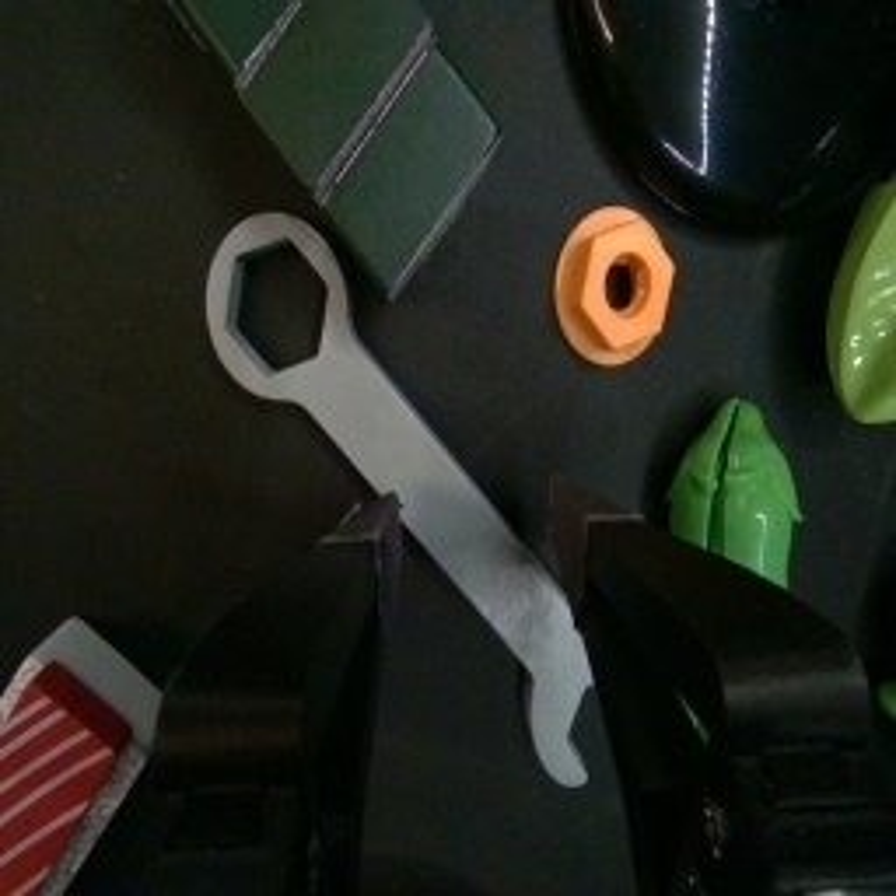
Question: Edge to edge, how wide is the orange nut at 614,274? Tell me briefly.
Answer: About 1.2 in, judging by the image.

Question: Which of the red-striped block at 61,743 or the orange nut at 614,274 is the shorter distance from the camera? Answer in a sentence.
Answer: The red-striped block is nearer.

